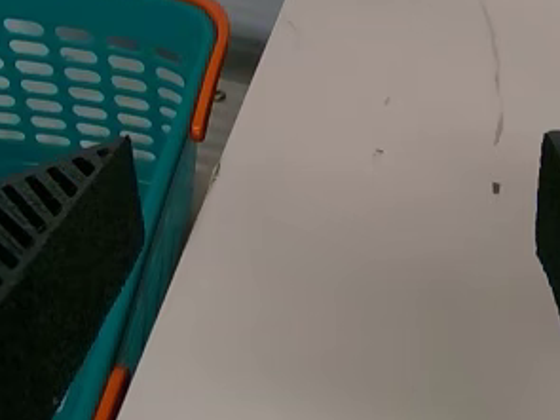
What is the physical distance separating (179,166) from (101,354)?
104 mm

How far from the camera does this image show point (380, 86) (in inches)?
14.81

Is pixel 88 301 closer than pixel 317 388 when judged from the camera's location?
Yes

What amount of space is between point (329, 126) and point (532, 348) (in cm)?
14.0

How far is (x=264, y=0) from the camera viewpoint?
65.1 cm

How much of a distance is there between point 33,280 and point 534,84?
332 millimetres

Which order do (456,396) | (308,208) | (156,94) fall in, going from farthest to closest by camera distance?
1. (156,94)
2. (308,208)
3. (456,396)

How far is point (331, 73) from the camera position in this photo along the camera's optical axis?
0.380 meters

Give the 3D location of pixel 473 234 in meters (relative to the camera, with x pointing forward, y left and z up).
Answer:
(0.332, -0.088, -0.011)

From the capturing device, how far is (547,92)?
0.377 meters

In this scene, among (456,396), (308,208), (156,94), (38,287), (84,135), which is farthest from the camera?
(84,135)

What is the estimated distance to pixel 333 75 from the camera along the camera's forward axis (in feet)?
1.245

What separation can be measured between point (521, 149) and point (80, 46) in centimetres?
31.4

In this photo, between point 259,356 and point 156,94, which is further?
point 156,94

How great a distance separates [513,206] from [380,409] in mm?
116

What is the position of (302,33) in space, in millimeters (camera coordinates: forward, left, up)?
(394, -12, 95)

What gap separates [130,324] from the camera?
1.103 ft

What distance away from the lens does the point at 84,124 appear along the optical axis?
582 millimetres

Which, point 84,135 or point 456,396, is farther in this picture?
point 84,135

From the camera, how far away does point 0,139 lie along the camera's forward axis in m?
0.605

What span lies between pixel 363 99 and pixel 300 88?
3.2 cm

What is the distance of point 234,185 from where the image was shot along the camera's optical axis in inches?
13.52

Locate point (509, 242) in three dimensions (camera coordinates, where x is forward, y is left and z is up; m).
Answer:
(0.330, -0.105, -0.015)
